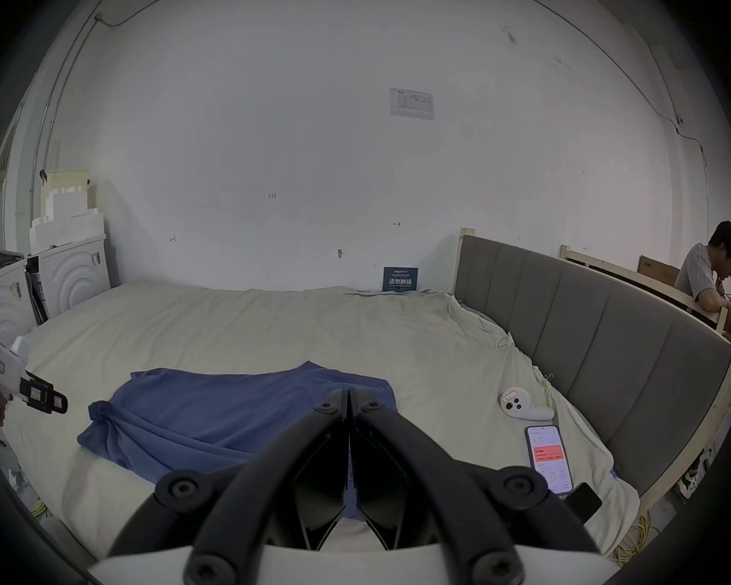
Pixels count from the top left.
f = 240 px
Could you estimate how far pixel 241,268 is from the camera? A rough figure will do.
About 112 cm.
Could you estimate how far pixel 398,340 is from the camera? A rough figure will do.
About 69 cm.
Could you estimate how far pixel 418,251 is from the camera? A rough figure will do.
About 116 cm.
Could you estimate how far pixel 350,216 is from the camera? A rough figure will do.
About 109 cm.
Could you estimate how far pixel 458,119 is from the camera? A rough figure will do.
About 95 cm.
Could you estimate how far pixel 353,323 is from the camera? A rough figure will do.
About 79 cm.
